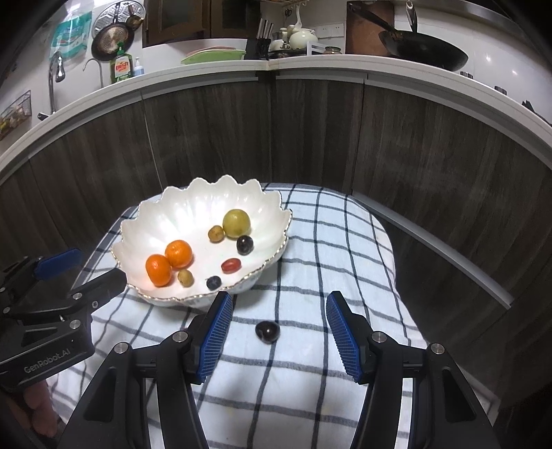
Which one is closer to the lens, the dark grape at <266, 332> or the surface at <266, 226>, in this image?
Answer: dark grape at <266, 332>
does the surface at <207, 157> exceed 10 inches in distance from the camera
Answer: Yes.
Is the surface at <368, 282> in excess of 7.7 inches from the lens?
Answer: Yes.
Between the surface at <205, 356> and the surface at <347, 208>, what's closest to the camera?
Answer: surface at <205, 356>
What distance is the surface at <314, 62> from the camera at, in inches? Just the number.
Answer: 16.8
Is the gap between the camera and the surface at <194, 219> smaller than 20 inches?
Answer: Yes.
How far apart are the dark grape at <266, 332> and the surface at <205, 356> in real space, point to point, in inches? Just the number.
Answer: 6.0
